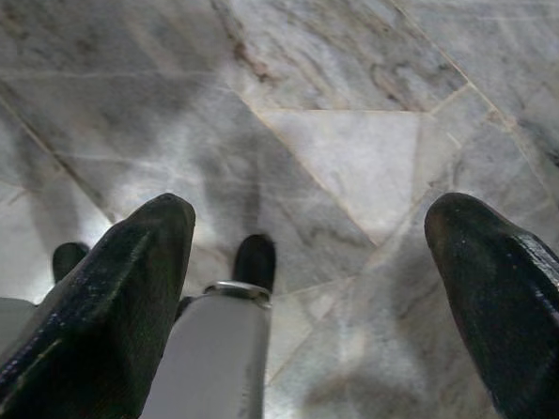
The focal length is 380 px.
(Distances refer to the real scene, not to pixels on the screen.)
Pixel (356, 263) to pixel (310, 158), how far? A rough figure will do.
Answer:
My estimate is 195 mm.
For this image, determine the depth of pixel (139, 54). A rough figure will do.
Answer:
It's 652 mm away.
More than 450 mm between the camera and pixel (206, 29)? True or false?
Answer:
true
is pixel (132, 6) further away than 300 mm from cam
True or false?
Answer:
true
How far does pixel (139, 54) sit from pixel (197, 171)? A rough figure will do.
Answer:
Looks like 228 mm.
